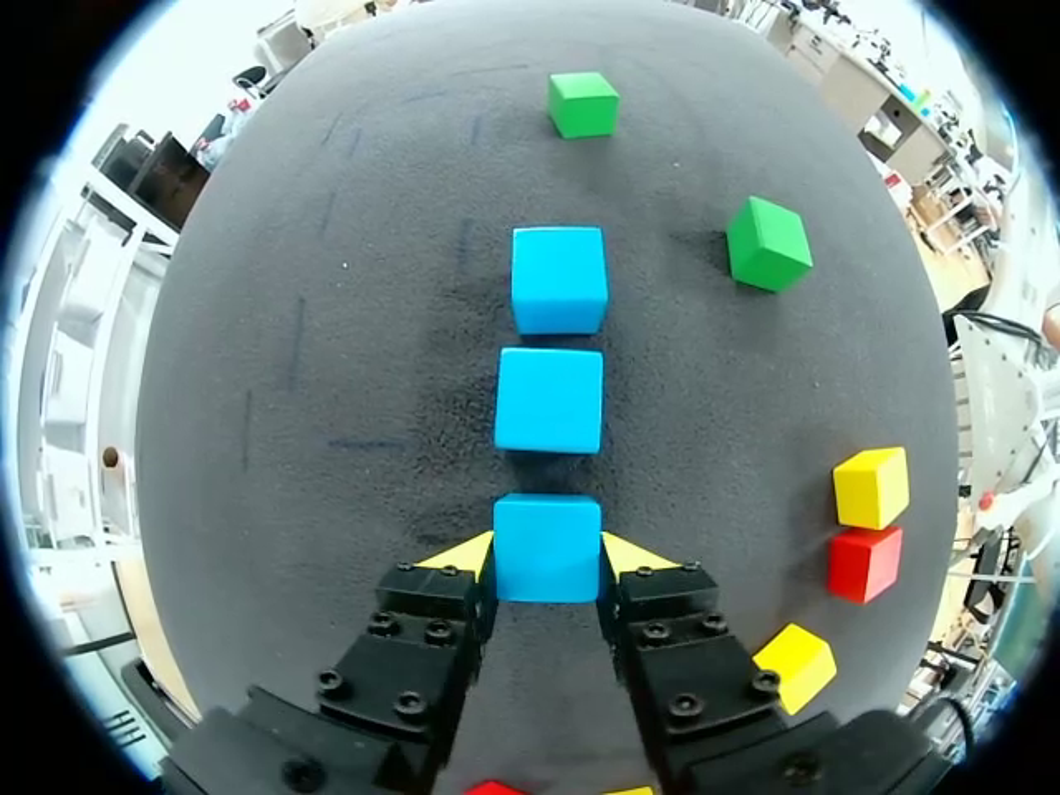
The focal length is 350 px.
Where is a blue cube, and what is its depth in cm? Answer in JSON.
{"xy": [557, 260], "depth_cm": 10.7}
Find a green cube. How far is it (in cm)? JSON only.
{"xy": [770, 257], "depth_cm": 11.4}
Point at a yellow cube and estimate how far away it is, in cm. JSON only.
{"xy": [785, 658], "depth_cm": 9.6}
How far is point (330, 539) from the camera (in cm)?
12.1
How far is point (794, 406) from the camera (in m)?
0.130
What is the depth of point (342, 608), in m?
0.116
